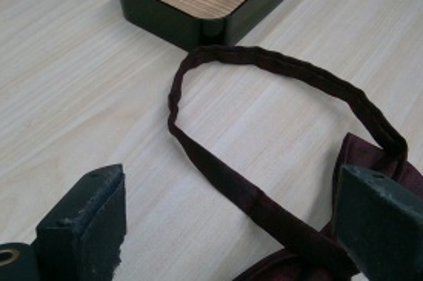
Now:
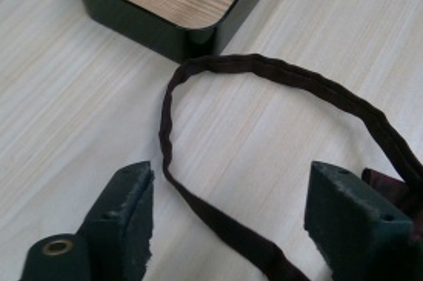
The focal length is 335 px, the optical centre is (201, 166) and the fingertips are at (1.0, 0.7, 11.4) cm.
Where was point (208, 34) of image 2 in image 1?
[219, 28]
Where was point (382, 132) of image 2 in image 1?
[361, 107]
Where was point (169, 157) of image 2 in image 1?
[175, 117]
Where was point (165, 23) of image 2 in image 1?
[182, 15]
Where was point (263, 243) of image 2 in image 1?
[247, 185]
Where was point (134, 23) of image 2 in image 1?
[160, 22]
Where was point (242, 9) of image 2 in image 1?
[251, 15]
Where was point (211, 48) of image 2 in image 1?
[222, 42]
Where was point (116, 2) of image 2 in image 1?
[146, 1]
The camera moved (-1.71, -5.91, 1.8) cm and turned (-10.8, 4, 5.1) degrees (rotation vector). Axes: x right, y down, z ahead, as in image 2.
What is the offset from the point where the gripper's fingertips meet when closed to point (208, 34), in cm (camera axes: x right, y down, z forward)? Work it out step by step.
Match in image 1: (219, 28)
Lens distortion: small
Corrected for the turn = (219, 28) rotated by (10.8, -4, -5.1) degrees = (180, -53)
Parallax in y = -53 − 34 = -87 px
Pixels from centre = -53 − 166 = -219 px
Depth = (focal length × move down − pixels from centre × move ahead) ÷ parallax = (335 × (-5.91) − (-219) × 1.8) ÷ (-87) = (-1979.85 − (-394.2)) ÷ (-87) = -1585.65 ÷ (-87) = 18.2 cm
Right of the camera = (x − centre x) × depth ÷ focal length = (208 − 201) × 18.2 ÷ 335 = 0.4 cm
Down from the camera = (y − centre y) × depth ÷ focal length = (34 − 166) × 18.2 ÷ 335 = -7.2 cm
Offset = (right, down, depth) − fingertips = (0.4, -7.2, 18.2) − (1.0, 0.7, 11.4) = (-0.6, -7.9, 6.8) cm
If I closed now, would that point be between the fingertips? no
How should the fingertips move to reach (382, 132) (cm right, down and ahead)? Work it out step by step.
Match in image 1: (361, 107)
Lens distortion: small
Corrected for the turn = (361, 107) rotated by (10.8, -4, -5.1) degrees = (332, 28)
Parallax in y = 28 − 132 = -104 px
Pixels from centre = 28 − 166 = -138 px
Depth = (focal length × move down − pixels from centre × move ahead) ÷ parallax = (335 × (-5.91) − (-138) × 1.8) ÷ (-104) = (-1979.85 − (-248.4)) ÷ (-104) = -1731.45 ÷ (-104) = 16.6 cm
Right of the camera = (x − centre x) × depth ÷ focal length = (382 − 201) × 16.6 ÷ 335 = 9.0 cm
Down from the camera = (y − centre y) × depth ÷ focal length = (132 − 166) × 16.6 ÷ 335 = -1.7 cm
Offset = (right, down, depth) − fingertips = (9.0, -1.7, 16.6) − (1.0, 0.7, 11.4) = (8.0, -2.4, 5.2) cm
If I closed now, would that point be between the fingertips? no
